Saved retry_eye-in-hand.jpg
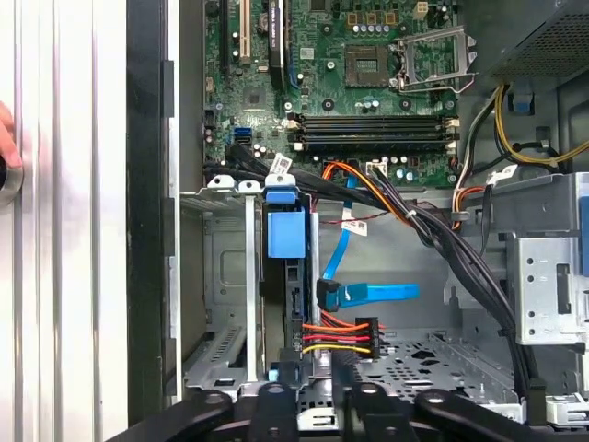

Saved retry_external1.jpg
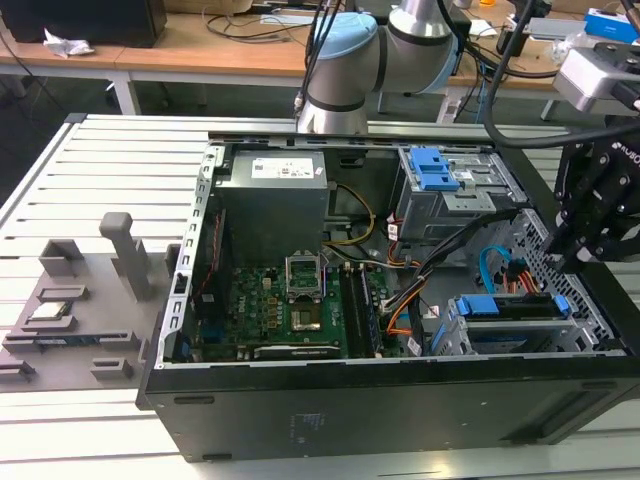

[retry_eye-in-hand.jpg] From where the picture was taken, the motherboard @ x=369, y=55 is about 355 mm away.
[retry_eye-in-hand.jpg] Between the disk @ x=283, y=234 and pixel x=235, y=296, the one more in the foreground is the disk @ x=283, y=234.
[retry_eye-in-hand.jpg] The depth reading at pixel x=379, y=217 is 369 mm.
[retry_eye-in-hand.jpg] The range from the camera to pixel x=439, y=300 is 367 mm.
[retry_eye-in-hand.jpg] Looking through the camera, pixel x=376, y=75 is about 354 mm away.
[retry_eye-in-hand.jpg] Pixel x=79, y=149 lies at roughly 373 mm from the camera.
